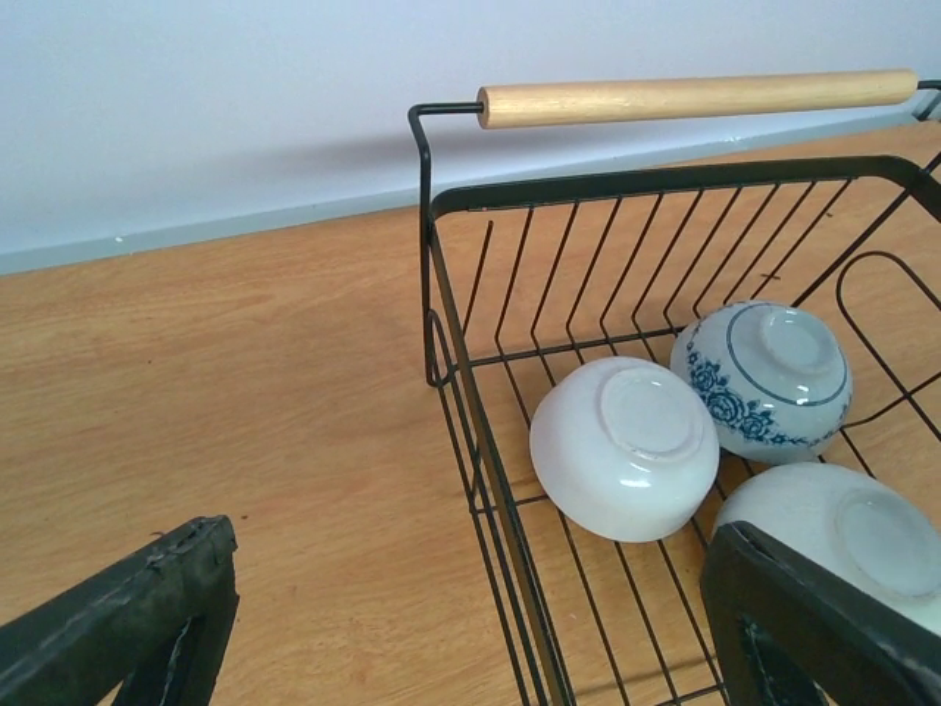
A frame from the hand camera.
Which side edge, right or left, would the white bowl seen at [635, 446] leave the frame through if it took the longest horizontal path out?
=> left
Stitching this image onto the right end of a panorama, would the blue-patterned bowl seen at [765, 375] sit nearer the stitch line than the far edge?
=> no
